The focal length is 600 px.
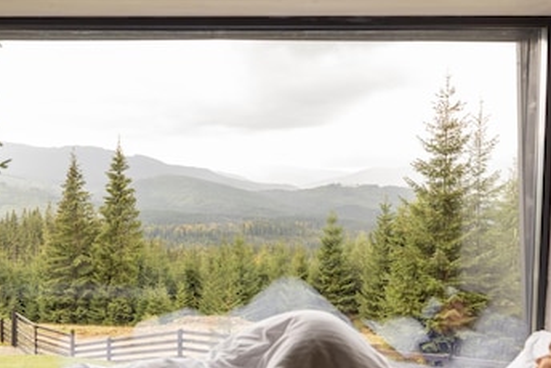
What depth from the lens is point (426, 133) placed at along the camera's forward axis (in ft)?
8.08

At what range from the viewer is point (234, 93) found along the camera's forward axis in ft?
8.03

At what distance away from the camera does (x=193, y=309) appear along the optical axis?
94.7 inches

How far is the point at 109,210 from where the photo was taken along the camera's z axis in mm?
2388

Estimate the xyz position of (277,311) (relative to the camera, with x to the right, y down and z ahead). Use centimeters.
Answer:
(1, 53, 243)

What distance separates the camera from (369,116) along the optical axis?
2477 mm

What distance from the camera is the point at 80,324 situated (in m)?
2.38

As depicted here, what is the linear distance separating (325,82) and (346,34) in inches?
8.0

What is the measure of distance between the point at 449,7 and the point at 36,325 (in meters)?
2.04

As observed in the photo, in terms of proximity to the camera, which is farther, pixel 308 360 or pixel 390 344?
pixel 390 344

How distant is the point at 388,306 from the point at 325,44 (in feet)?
3.59

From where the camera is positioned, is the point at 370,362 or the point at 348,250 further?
the point at 348,250

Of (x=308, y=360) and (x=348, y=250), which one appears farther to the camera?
(x=348, y=250)

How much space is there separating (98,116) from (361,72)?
3.53ft

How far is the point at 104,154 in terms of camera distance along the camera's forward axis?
7.84 feet

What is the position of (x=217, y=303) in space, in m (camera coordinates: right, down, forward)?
(-0.24, 0.49, 2.41)

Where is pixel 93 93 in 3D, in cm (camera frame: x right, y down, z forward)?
(-74, -37, 239)

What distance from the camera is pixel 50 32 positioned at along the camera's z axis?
236cm

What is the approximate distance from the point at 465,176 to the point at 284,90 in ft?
2.65

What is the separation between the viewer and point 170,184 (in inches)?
95.3

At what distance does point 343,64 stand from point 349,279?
0.87 metres
